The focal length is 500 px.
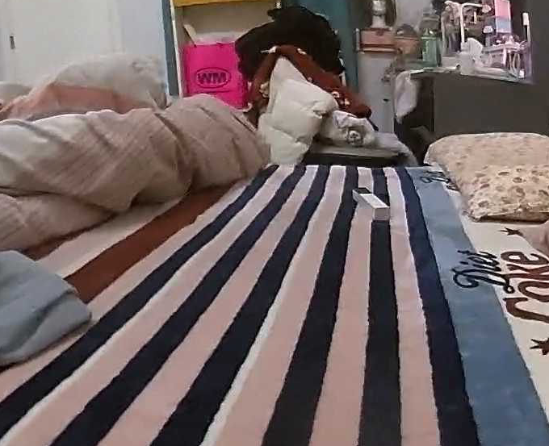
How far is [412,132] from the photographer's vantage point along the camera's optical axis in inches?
89.41

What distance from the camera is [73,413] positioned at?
1.095 feet

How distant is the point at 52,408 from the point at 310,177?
93.9cm

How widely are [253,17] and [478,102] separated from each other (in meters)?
1.747

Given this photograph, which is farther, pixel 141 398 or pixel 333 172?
pixel 333 172

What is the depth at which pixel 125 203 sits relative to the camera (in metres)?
0.857

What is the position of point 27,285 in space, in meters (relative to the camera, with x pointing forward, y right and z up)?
(0.465, -0.253, -0.060)

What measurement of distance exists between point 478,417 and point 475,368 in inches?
2.95

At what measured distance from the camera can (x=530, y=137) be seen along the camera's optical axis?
50.34 inches

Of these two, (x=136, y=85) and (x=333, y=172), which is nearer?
(x=136, y=85)

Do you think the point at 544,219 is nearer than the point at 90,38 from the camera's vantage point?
Yes

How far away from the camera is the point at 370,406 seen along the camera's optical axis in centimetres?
36.1

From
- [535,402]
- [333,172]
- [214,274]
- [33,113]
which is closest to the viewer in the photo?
[535,402]

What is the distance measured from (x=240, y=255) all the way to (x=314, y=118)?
4.487 ft

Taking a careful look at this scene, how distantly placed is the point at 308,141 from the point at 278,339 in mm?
1613

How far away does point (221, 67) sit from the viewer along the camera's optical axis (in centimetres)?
273.6

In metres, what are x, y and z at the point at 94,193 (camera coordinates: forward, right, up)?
(0.801, -0.300, 0.054)

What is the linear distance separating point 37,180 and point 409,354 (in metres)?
0.607

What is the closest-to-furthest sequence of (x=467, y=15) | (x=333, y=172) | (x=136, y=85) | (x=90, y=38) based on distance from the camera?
(x=136, y=85) < (x=333, y=172) < (x=467, y=15) < (x=90, y=38)

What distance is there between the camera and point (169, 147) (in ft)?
2.953

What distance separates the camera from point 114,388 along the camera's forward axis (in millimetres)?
373

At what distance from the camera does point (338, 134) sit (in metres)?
2.019

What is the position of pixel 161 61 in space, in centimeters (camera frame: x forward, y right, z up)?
(298.4, -66.6, 103.8)
